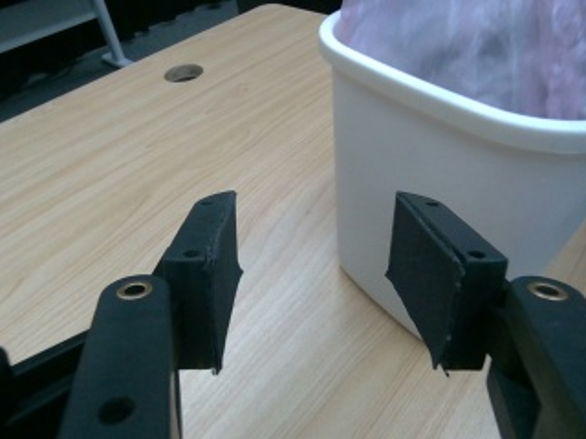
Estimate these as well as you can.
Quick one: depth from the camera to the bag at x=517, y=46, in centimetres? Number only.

13.8

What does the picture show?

An open black gripper in front of a lined white bin on a wooden-looking table.

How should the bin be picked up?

Grip it by the rim.

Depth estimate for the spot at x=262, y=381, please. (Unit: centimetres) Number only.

22.3

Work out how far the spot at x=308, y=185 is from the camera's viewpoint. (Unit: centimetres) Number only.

33.5

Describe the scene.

A white bin with a thin, translucent pinkish-purple plastic liner stands on a light wood-grain table. Two black gripper fingers reach in from the bottom of the view, open and holding nothing. A round hole is visible in the tabletop, and the area beyond the table is dark.

